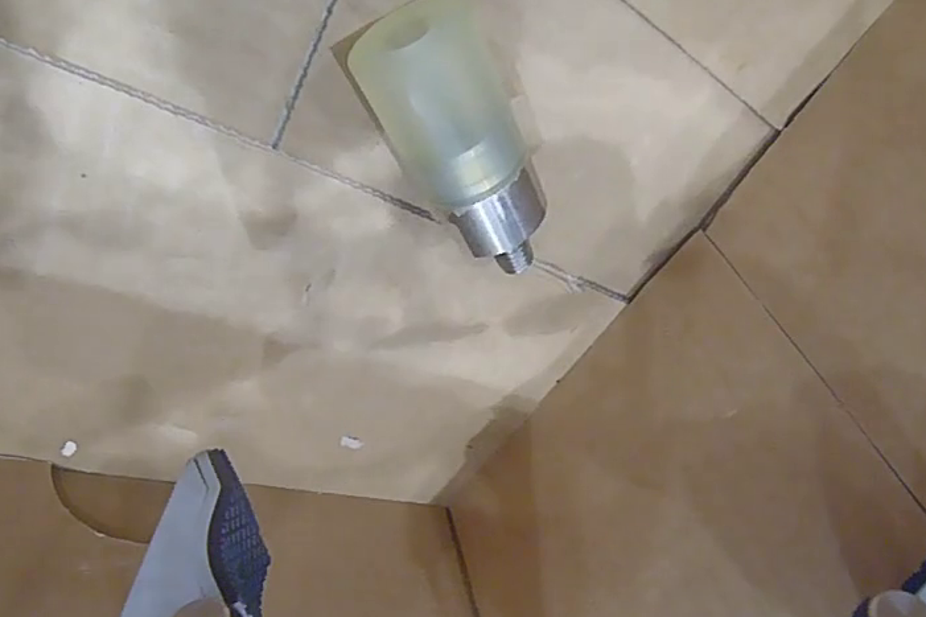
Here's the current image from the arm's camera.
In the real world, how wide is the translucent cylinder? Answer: About 2.6 centimetres.
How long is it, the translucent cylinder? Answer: It's 6.1 centimetres long.
